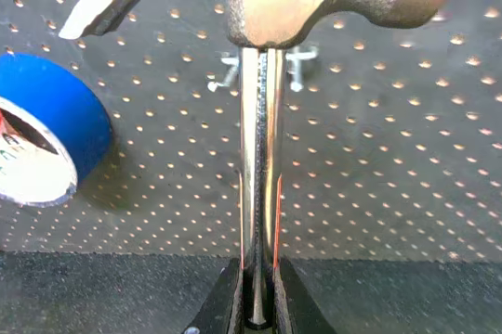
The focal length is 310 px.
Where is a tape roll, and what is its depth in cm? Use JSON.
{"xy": [12, 92], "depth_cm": 16.9}
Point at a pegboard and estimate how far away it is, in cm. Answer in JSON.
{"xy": [419, 170], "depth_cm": 23.3}
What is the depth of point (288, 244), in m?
0.323
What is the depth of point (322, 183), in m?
0.253
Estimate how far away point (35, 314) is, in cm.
33.5
